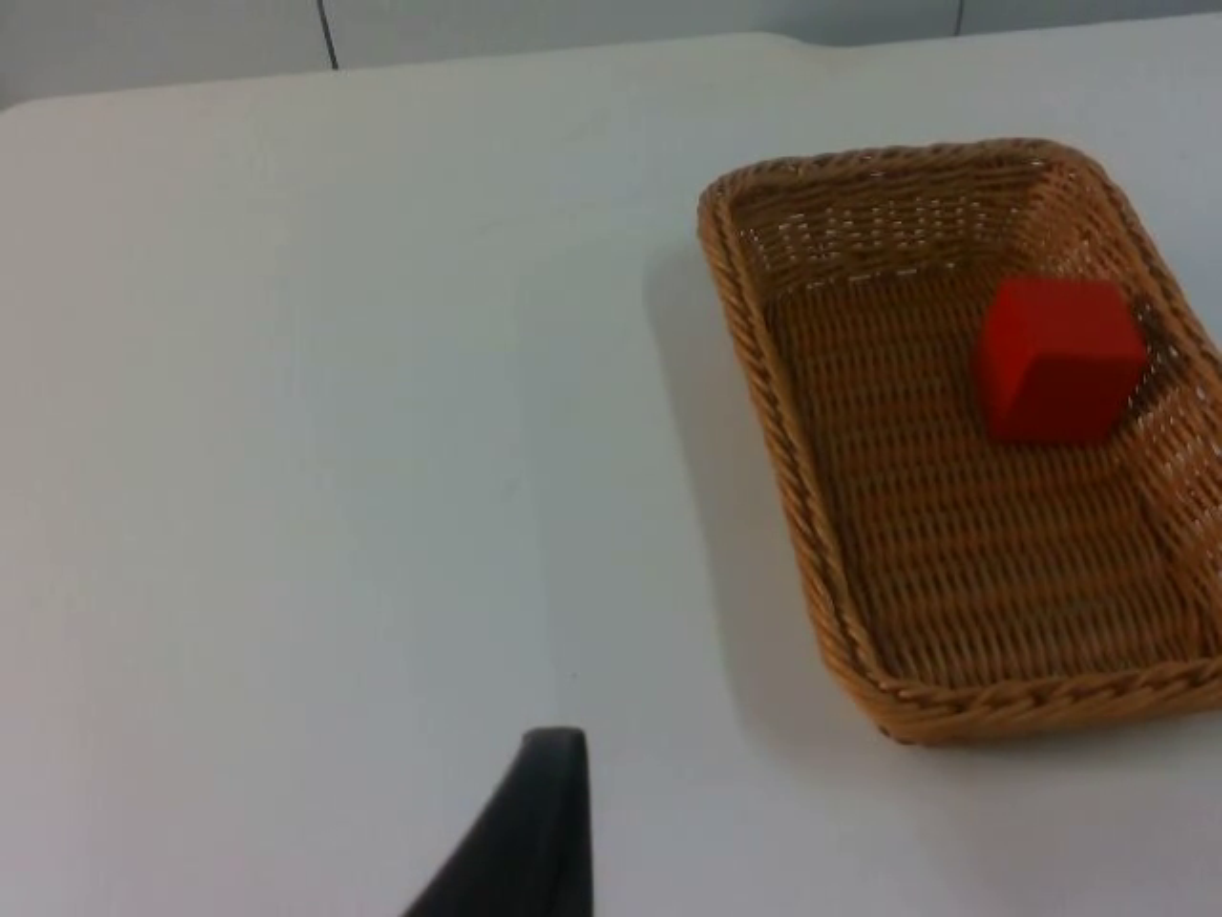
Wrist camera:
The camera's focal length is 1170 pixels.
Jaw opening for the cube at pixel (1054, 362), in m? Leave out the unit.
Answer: 0.072
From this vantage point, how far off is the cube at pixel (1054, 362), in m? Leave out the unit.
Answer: 0.474
